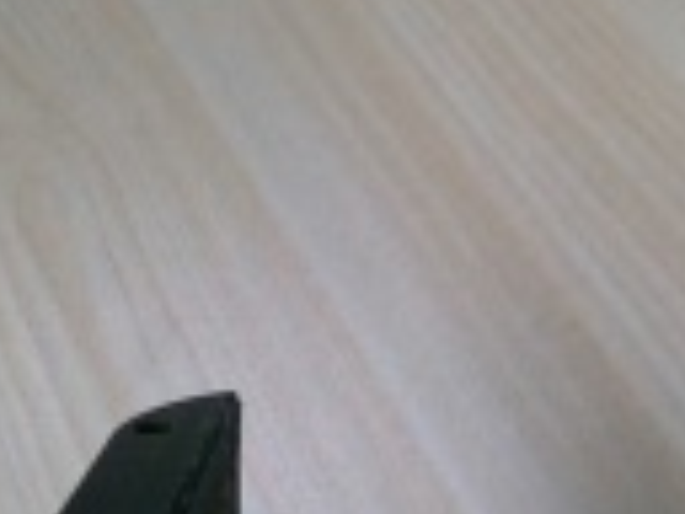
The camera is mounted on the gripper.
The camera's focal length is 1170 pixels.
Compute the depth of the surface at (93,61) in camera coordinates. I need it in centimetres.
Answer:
21.4 cm
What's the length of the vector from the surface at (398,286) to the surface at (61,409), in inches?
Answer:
2.4 in
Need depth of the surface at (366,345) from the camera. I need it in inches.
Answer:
6.6 in
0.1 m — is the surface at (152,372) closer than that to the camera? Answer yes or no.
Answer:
no
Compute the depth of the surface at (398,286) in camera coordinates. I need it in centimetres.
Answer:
16.9 cm
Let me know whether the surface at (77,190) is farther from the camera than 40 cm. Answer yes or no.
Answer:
no
